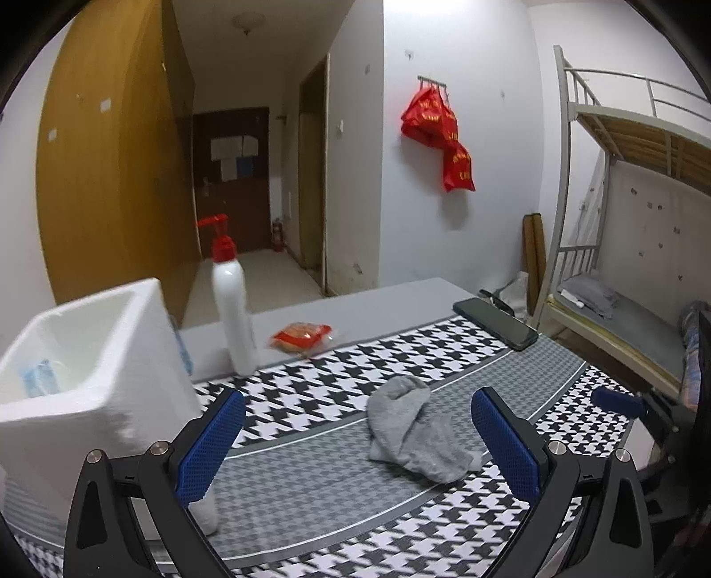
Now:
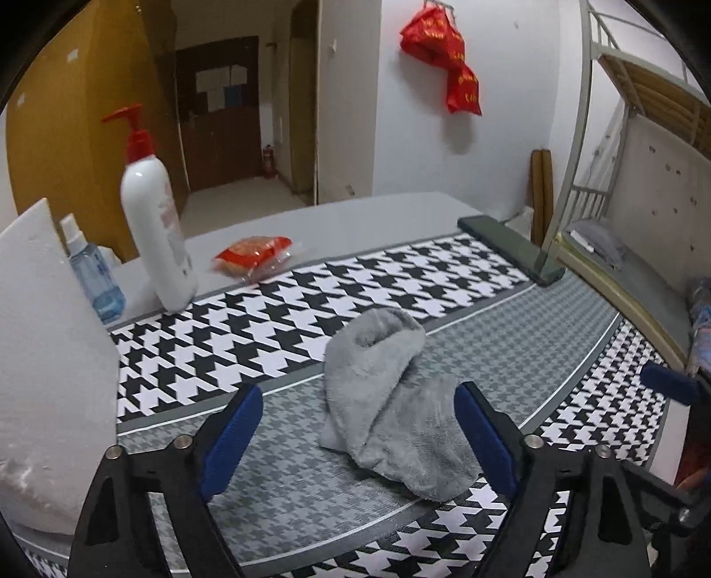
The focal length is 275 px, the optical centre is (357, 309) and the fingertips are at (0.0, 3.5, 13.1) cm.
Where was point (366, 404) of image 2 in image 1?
[398, 428]
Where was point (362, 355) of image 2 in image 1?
[392, 404]
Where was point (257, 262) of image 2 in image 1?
[310, 344]
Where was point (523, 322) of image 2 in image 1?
[500, 379]
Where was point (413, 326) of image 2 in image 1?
[423, 386]
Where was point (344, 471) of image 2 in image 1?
[385, 473]
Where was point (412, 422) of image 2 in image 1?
[425, 439]
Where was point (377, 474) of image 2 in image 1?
[406, 470]
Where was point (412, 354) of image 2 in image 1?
[423, 402]
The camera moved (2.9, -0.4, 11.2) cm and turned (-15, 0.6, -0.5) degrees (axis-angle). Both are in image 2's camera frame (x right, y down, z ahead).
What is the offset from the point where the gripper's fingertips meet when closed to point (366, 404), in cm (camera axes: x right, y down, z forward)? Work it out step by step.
Match in image 1: (398, 428)
Lens distortion: too large to triangulate
Depth by eye ≈ 14.0 cm
Right of the camera ≈ 0.5 cm
Down from the camera ≈ 5.0 cm
Offset = (right, down, depth) - fingertips = (0.5, 5.0, 14.0) - (0.0, 3.5, 13.1) = (0.5, 1.5, 0.9) cm
Would the fingertips close on that exact spot? maybe
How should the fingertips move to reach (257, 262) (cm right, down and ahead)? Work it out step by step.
Match in image 1: (310, 344)
Lens distortion: too large to triangulate
Depth by eye ≈ 25.3 cm
Right of the camera ≈ -9.8 cm
Down from the camera ≈ -4.5 cm
Offset = (right, down, depth) - fingertips = (-9.8, -4.5, 25.3) - (0.0, 3.5, 13.1) = (-9.8, -8.0, 12.2) cm
Would the fingertips close on that exact spot? no
